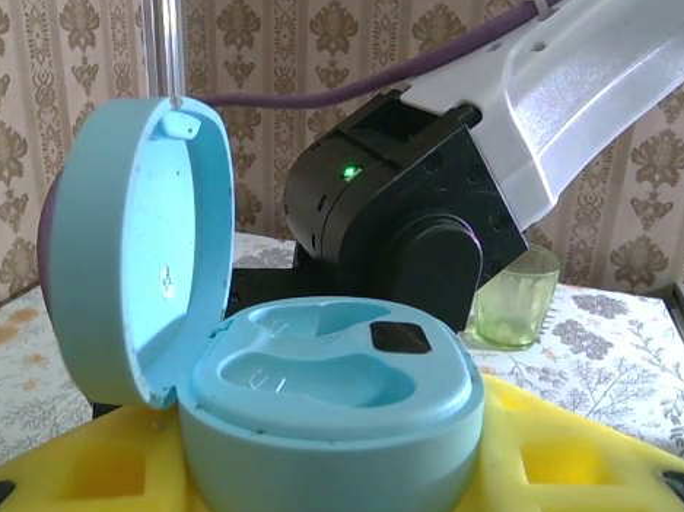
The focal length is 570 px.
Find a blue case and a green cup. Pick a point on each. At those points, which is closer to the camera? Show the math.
Blue case: at (336, 423), depth ~ 5.7 cm
Green cup: at (514, 299), depth ~ 54.5 cm
Comparison: 5.7 < 54.5
Closer to the camera: blue case
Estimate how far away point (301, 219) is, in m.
0.218
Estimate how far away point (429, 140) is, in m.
0.186
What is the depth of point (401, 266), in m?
0.175
